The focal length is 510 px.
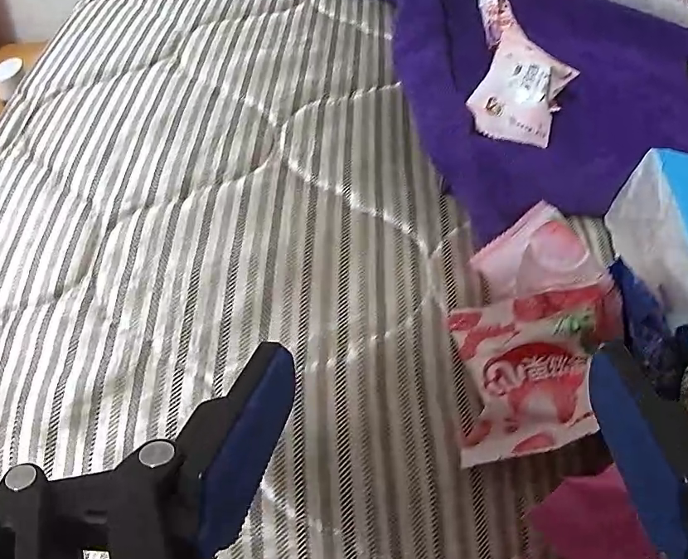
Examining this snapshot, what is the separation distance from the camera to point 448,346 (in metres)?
0.209

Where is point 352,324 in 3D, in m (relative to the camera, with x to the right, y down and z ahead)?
(0.003, 0.018, 0.209)

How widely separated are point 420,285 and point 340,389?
0.197ft

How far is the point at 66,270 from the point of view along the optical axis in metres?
0.204

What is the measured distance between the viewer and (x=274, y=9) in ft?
1.043

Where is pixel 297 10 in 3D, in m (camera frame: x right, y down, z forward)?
(-0.039, -0.184, 0.320)

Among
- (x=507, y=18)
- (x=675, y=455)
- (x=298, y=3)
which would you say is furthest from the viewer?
(x=298, y=3)

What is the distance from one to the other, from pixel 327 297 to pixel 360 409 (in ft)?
0.161

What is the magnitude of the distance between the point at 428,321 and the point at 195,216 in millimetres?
115

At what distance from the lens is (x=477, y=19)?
0.326 meters

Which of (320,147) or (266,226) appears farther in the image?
(320,147)

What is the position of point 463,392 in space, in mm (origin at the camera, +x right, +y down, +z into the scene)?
(47, 46, 198)

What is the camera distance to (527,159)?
0.714 ft

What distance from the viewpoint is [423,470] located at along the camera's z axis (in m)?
0.179

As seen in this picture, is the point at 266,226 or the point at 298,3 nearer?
the point at 266,226

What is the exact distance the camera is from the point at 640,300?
17.5cm

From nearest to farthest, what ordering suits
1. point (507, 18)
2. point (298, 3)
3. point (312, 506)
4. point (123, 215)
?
point (312, 506) → point (123, 215) → point (507, 18) → point (298, 3)

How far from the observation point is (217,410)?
0.092 m

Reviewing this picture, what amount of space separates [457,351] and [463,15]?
0.822 ft

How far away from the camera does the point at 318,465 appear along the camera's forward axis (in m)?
0.177

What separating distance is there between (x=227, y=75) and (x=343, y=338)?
0.173 meters

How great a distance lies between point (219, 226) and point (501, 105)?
0.534 feet

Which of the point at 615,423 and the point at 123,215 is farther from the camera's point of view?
the point at 123,215
